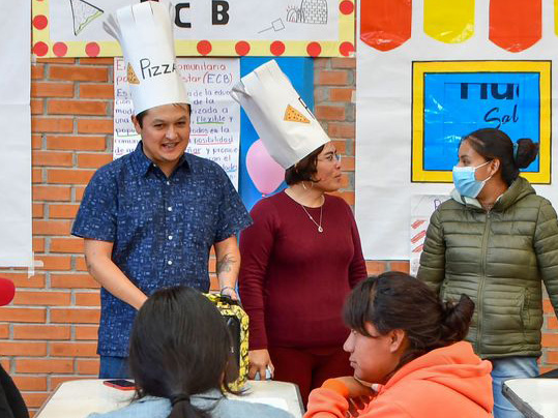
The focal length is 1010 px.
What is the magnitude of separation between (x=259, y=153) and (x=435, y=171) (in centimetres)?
72

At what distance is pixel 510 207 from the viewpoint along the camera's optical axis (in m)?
3.37

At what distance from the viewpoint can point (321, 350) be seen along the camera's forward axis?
10.7ft

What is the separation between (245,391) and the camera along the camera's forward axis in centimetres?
276

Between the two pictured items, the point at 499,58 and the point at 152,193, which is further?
the point at 499,58

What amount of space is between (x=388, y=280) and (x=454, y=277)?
4.74 feet

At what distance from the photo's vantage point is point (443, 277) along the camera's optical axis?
3478 mm

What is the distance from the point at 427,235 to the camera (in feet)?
11.4

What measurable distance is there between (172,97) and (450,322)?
139 centimetres

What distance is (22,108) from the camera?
161 inches

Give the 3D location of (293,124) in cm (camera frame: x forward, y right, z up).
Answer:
(336, 5, 28)

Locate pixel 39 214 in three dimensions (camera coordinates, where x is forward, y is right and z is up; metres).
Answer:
(4.11, -0.95, -0.02)

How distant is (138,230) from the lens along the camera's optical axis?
3069mm

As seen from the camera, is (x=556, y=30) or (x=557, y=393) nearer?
(x=557, y=393)

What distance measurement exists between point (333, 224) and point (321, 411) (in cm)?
130

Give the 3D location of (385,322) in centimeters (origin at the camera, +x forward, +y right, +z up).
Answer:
(201, 21, -23)

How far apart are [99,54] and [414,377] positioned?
2.51m

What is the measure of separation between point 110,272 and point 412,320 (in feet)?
4.05

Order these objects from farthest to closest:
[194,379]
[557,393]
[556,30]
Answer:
[556,30] > [557,393] > [194,379]

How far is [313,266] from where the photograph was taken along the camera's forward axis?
3265 millimetres

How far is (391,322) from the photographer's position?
2.01 meters

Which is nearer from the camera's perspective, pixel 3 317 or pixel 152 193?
pixel 152 193

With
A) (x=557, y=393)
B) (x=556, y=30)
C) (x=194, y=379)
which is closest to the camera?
(x=194, y=379)
